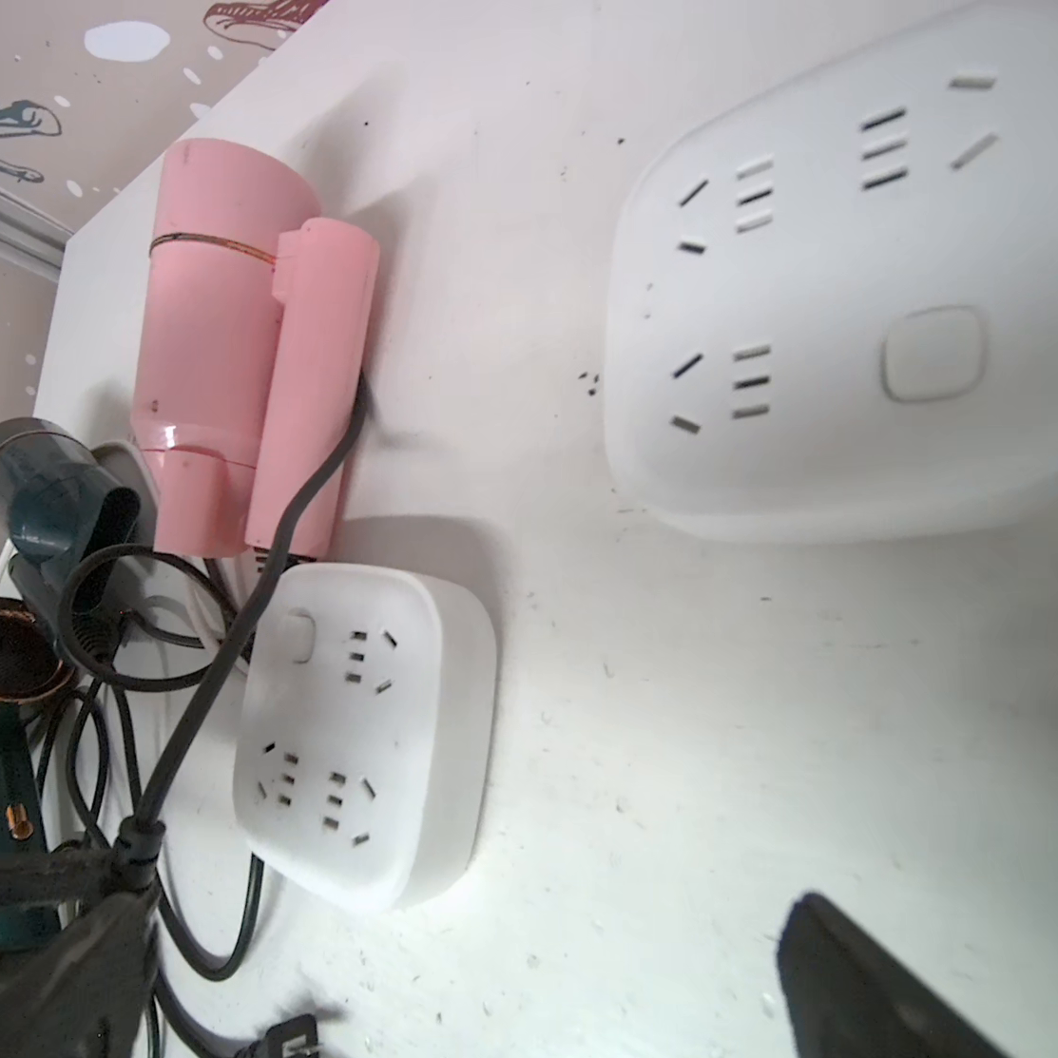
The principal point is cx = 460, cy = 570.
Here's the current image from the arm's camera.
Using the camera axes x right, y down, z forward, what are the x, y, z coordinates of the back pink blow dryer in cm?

(-8.6, -11.1, 26.5)

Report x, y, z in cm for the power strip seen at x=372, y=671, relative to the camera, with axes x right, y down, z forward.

(-2.9, 3.2, 20.2)

